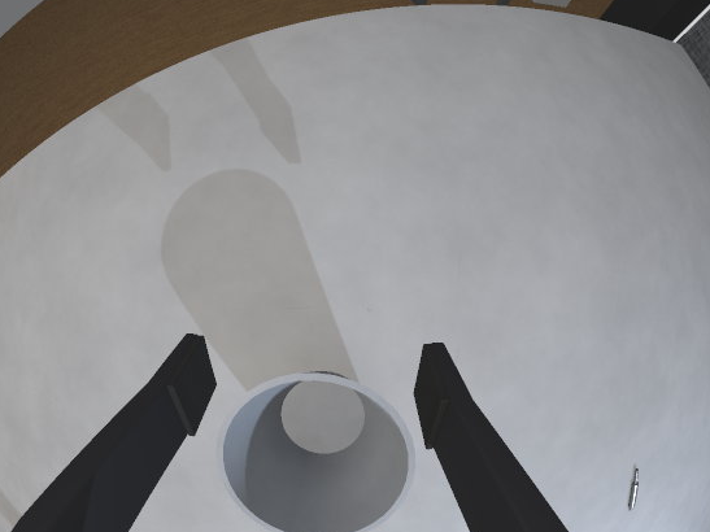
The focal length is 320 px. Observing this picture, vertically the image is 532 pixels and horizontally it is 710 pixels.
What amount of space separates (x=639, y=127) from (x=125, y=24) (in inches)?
105.02

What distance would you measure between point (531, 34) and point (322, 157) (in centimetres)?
28.6

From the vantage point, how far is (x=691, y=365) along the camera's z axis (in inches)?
7.82

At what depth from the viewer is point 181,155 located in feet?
0.67

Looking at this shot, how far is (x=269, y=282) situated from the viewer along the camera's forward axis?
0.19 m

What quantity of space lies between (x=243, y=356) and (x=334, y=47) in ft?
0.82

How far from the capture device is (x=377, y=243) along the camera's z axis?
0.20 m

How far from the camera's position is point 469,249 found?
0.20 m

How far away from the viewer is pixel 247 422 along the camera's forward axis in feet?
0.42

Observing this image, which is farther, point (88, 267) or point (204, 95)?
point (204, 95)

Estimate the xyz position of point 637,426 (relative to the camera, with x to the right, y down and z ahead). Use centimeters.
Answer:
(26.3, 15.0, 18.7)

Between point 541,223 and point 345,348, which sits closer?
point 345,348

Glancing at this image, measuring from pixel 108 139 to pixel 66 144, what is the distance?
0.208ft

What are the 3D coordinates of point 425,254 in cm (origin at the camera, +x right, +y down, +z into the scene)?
(4.5, -0.7, 20.1)

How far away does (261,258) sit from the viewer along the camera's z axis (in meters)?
0.20

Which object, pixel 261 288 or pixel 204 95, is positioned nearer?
pixel 261 288

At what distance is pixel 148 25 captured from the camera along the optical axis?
1327 millimetres
